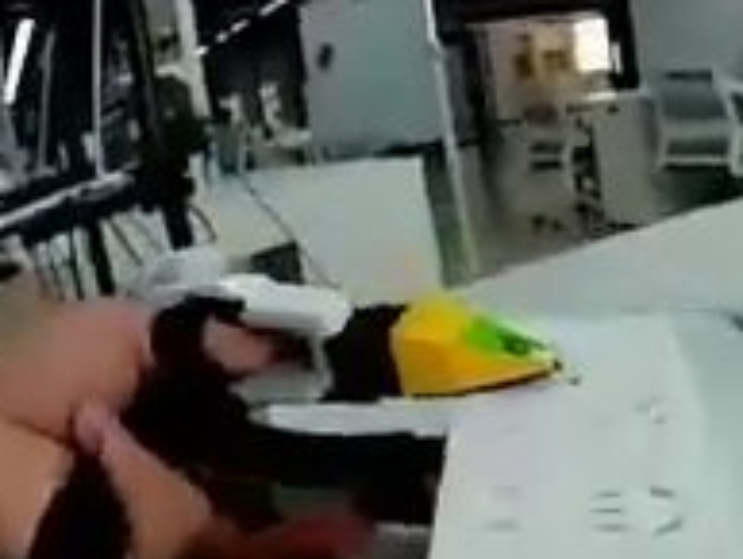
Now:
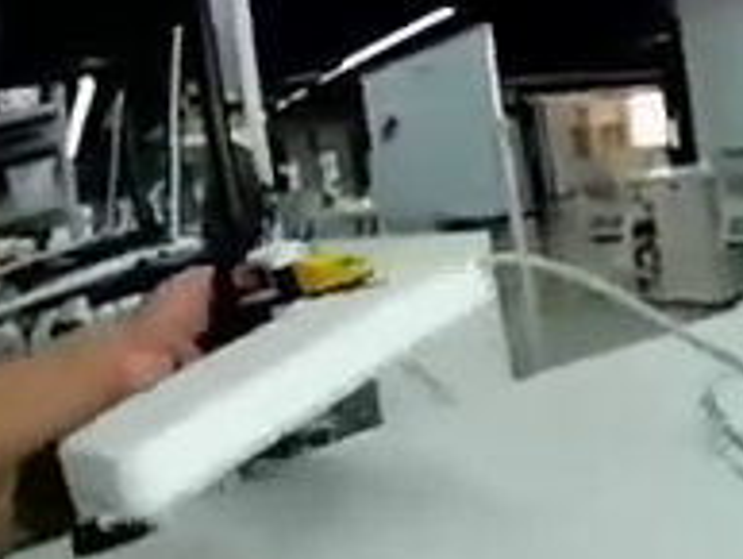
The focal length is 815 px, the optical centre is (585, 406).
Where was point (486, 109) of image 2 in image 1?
[421, 38]
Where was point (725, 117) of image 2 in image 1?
[667, 42]
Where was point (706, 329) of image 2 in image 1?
[636, 239]
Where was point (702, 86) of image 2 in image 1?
[644, 12]
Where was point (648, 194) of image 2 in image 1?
[588, 118]
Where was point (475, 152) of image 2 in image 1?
[411, 79]
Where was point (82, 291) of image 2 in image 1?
[15, 229]
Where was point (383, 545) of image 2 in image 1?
hidden
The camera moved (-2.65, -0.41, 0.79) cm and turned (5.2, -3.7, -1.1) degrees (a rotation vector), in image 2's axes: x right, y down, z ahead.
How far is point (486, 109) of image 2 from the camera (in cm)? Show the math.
In image 1: (421, 38)
Lens distortion: too large to triangulate
Depth by eye ≈ 228.0 cm
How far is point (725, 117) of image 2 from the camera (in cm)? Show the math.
In image 1: (667, 42)
Lens distortion: too large to triangulate
Depth by eye ≈ 608.9 cm
